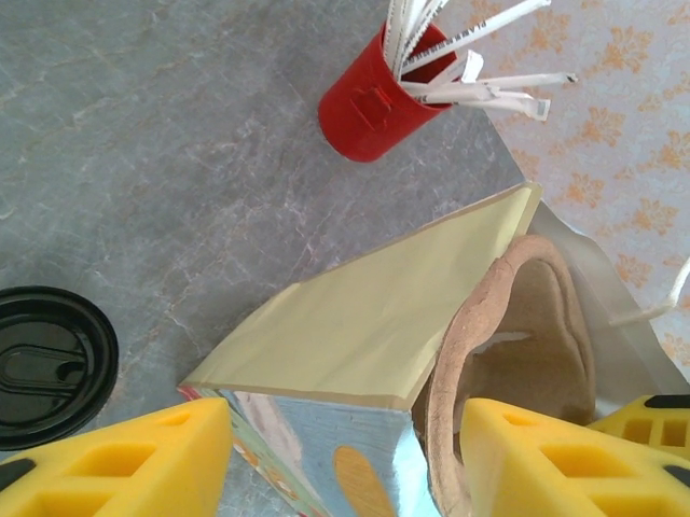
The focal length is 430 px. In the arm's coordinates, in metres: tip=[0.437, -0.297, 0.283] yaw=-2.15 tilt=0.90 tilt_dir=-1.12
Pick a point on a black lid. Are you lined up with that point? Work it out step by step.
Black lid: pixel (58, 341)
Going straight down, the gripper lands at: (157, 395)
Error right in the picture ≈ -0.065 m
Error up in the picture ≈ 0.034 m
Picture right, in the arm's axes = (cos(yaw), sin(yaw)) = (cos(-2.15), sin(-2.15)) = (-0.547, -0.837)
Picture up, in the arm's axes = (-sin(yaw), cos(yaw)) = (0.837, -0.547)
Move = error right × picture right + error up × picture up = -0.065 × (-0.547, -0.837) + 0.034 × (0.837, -0.547) = (0.064, 0.036) m
Target = tip + move = (0.437, -0.297) + (0.064, 0.036) = (0.501, -0.261) m
Distance to move = √(0.064² + 0.036²) = 0.073 m
Lined up (within 0.02 m)? 0.073 ≥ 0.02, so no
